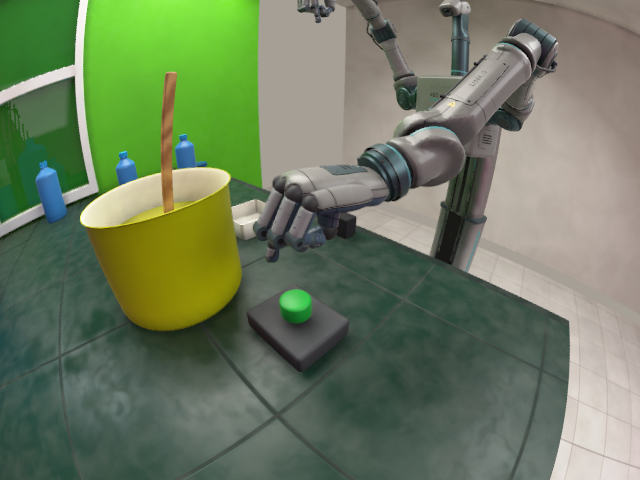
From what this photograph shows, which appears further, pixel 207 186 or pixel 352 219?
pixel 352 219

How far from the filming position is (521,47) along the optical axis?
20.1 cm

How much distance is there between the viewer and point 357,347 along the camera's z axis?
0.334 metres

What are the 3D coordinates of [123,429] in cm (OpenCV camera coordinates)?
(-24.2, 23.3, 18.2)

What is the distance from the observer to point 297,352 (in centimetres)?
29.2

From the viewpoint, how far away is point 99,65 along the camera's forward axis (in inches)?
27.82

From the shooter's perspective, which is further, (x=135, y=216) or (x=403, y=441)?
(x=135, y=216)

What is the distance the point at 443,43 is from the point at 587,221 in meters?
2.235

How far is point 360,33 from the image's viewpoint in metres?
2.340

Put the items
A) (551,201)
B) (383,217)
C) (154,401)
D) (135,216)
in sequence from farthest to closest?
(383,217)
(551,201)
(135,216)
(154,401)

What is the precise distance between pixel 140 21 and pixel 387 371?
1.744 m

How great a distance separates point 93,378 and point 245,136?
1611 mm

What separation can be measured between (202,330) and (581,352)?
2.172 meters

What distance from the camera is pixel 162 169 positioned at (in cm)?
34.8

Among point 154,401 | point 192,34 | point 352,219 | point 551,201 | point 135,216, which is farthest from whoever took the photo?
point 551,201

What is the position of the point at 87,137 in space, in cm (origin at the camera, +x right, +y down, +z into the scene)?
(-112.4, -49.5, 78.6)

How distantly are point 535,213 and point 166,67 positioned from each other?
312.6cm

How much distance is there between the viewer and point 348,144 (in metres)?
3.161

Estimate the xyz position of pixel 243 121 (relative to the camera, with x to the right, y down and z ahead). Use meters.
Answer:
(-0.504, -0.781, 1.497)

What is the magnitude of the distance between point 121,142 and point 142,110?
205 millimetres

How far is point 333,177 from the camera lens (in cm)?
22.3

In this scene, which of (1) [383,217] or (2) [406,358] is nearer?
(2) [406,358]

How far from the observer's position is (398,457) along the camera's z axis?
19.2 centimetres
